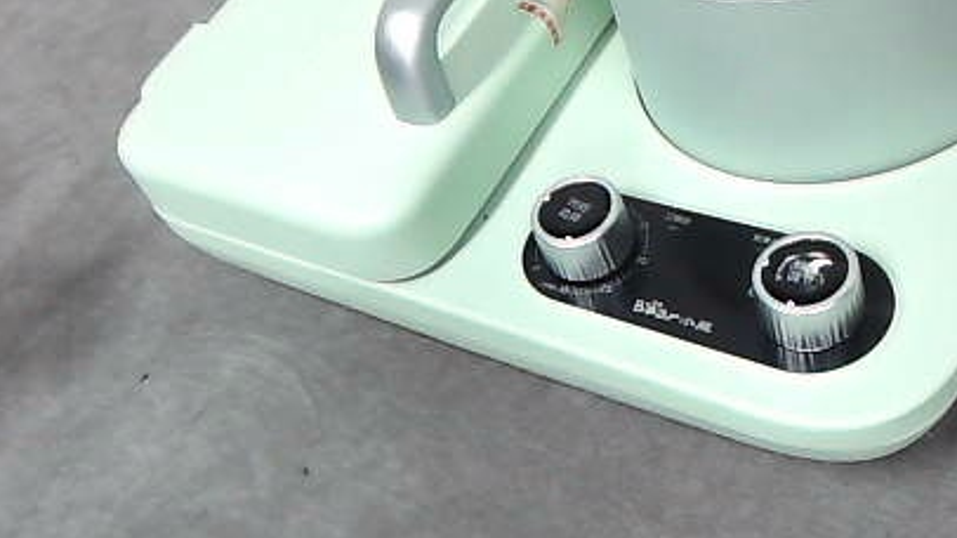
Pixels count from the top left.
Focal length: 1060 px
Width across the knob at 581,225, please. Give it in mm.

Roughly 32 millimetres

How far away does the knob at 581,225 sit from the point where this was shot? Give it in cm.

Roughly 36.5 centimetres

